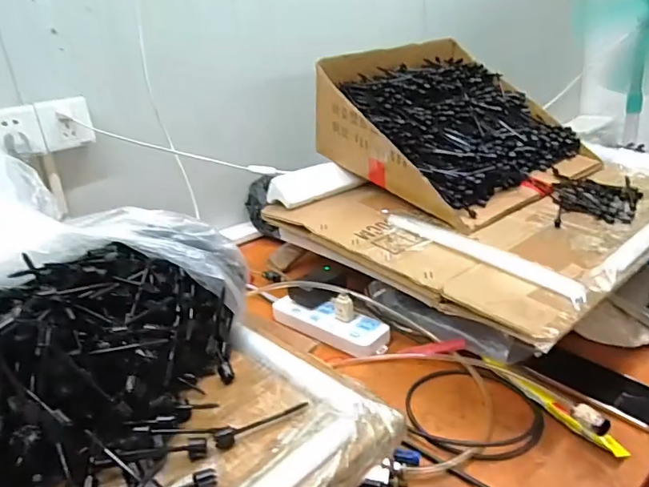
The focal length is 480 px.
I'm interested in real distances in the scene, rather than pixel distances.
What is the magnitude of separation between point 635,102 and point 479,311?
3.754 ft

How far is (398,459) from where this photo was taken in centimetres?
51.8

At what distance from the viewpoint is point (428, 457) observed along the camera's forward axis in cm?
53.6

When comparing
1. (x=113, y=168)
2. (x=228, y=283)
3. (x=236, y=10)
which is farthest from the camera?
(x=236, y=10)

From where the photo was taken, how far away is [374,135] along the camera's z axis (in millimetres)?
848

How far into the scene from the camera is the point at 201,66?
103.1 cm

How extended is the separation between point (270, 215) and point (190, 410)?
525 mm

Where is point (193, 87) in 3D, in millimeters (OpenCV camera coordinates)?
(-278, -330, 1017)

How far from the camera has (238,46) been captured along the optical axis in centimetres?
109.2

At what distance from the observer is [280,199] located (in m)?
0.912

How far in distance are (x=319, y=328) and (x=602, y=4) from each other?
6.991ft

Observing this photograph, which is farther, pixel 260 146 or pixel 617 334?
pixel 260 146

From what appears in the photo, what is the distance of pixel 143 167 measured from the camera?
39.61 inches

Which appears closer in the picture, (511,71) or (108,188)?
(108,188)

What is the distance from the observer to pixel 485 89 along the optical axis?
101.5cm

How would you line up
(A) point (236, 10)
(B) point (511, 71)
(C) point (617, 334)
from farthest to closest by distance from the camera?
(B) point (511, 71) > (A) point (236, 10) > (C) point (617, 334)

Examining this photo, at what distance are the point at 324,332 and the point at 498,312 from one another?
277 millimetres

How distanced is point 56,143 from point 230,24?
1.531 ft

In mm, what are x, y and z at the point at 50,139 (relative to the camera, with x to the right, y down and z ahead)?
(-484, -183, 847)

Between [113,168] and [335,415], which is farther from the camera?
[113,168]

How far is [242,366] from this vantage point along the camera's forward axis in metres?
0.502

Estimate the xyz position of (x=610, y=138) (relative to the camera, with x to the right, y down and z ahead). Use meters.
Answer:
(1.232, -0.450, 2.067)

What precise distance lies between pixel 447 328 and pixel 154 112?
668 millimetres
